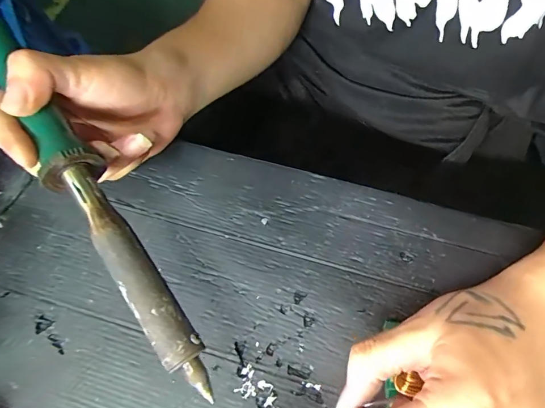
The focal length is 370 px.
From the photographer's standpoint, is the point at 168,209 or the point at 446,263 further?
the point at 168,209

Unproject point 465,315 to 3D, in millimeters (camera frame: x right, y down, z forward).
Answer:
(91, 52, 165)

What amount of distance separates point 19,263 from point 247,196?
0.578 ft

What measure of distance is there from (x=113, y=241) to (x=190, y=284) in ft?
0.295

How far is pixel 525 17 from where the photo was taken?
0.653ft

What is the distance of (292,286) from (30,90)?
0.194 m

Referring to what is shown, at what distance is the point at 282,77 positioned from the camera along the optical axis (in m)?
0.428

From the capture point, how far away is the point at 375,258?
0.261 meters

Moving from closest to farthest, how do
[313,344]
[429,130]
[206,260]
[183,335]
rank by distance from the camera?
[183,335], [313,344], [206,260], [429,130]

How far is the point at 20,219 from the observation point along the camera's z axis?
0.309 metres

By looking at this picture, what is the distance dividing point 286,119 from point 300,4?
0.123 m

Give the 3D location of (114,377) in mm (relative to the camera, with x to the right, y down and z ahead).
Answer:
(-104, 117, 254)

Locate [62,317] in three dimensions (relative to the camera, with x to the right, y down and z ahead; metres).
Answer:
(-0.148, 0.081, 0.273)

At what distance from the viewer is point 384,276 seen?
257mm

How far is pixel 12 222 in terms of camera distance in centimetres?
30.8

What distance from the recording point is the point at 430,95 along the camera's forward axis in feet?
1.134

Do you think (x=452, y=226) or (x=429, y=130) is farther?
(x=429, y=130)

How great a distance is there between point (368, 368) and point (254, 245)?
0.412 ft

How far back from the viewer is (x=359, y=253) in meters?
0.263

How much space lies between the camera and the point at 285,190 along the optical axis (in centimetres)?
28.4

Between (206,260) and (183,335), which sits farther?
(206,260)

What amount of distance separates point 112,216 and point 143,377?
0.400ft

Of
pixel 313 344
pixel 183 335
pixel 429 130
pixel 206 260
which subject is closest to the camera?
pixel 183 335
